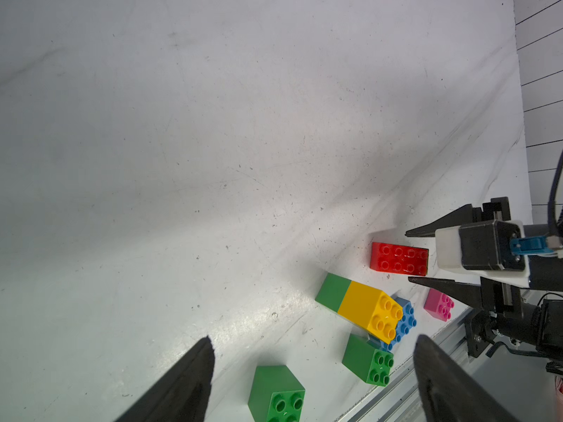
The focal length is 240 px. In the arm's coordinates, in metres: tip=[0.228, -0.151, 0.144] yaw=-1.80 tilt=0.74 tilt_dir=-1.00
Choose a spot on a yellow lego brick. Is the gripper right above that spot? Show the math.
Yellow lego brick: at (368, 308)
Spot straight below the gripper: (224, 281)
Offset right in the picture: about 0.098 m
Offset up in the picture: about -0.019 m
Picture right, in the arm's axes = (cos(yaw), sin(yaw)) = (cos(-1.80), sin(-1.80)) = (-0.227, -0.974)
Picture up, in the arm's axes = (-sin(yaw), cos(yaw)) = (0.974, -0.227)
Move = offset right * picture right + offset up * picture up = 0.098 * (-0.227, -0.974) + (-0.019) * (0.974, -0.227) = (-0.041, -0.091) m
Target = tip + move = (0.228, -0.151) + (-0.041, -0.091) = (0.187, -0.242) m
Length of the move = sqrt((-0.041)^2 + (-0.091)^2) = 0.100 m
Lined up (within 0.02 m)? 0.100 >= 0.02, so no
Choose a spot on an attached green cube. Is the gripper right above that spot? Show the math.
Attached green cube: at (336, 285)
Spot straight below the gripper: (224, 281)
Offset right in the picture: about 0.104 m
Offset up in the picture: about -0.012 m
Picture right, in the arm's axes = (cos(yaw), sin(yaw)) = (cos(-1.80), sin(-1.80)) = (-0.227, -0.974)
Picture up, in the arm's axes = (-sin(yaw), cos(yaw)) = (0.974, -0.227)
Move = offset right * picture right + offset up * picture up = 0.104 * (-0.227, -0.974) + (-0.012) * (0.974, -0.227) = (-0.035, -0.099) m
Target = tip + move = (0.228, -0.151) + (-0.035, -0.099) = (0.193, -0.250) m
Length of the move = sqrt((-0.035)^2 + (-0.099)^2) = 0.105 m
Lined up (within 0.02 m)? 0.105 >= 0.02, so no
